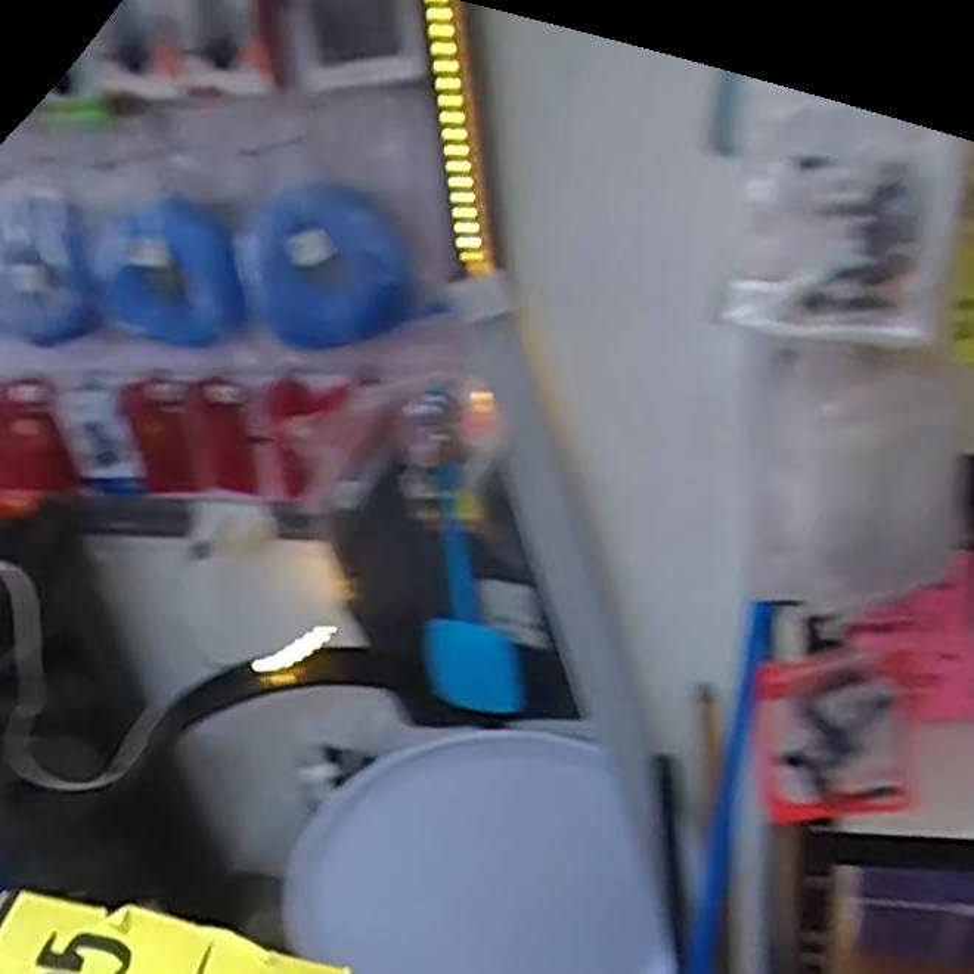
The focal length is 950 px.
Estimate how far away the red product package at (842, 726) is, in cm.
71.6
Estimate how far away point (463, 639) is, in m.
1.16
